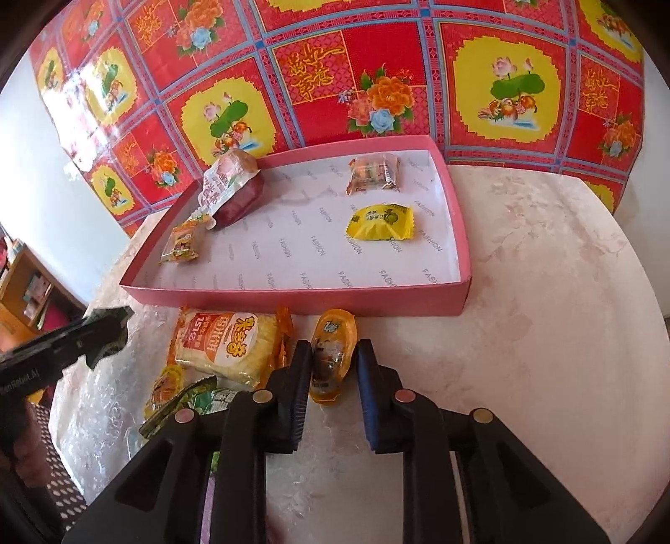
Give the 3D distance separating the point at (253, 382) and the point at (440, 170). approx 0.192 metres
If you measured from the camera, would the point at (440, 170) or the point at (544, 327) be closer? The point at (544, 327), I think.
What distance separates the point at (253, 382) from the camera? Its depth is about 0.115 metres.
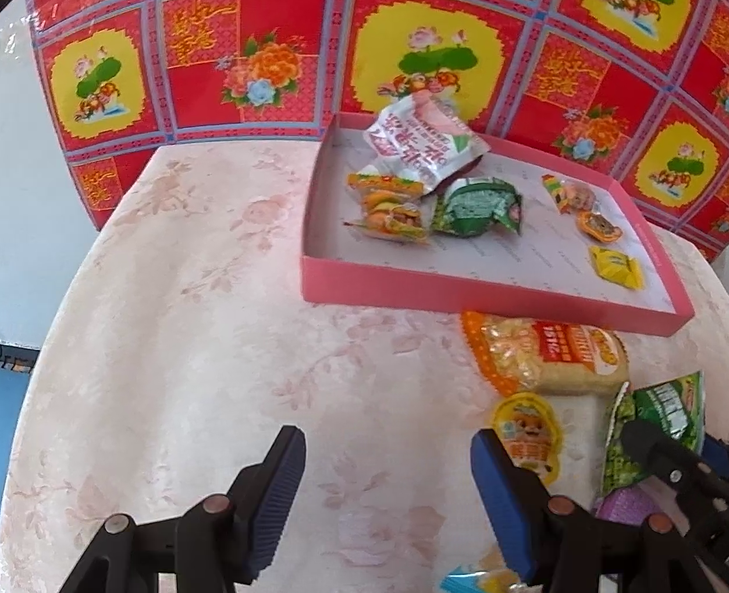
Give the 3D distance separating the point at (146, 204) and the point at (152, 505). approx 0.200 metres
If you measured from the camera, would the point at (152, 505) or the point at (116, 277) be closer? The point at (152, 505), I think.
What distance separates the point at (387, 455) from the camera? Its depth is about 0.139 metres.
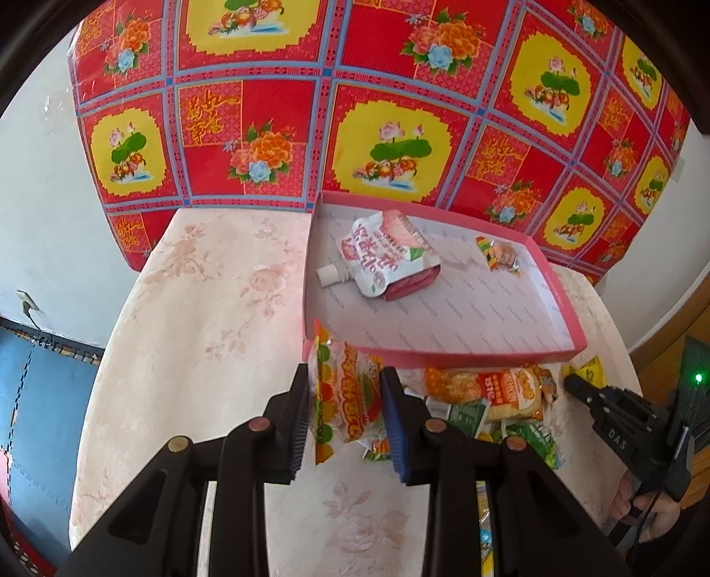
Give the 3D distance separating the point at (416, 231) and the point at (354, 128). approx 0.113 metres
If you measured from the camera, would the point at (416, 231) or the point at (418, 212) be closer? The point at (416, 231), I think.
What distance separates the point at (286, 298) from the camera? Its depth is about 0.211 metres.
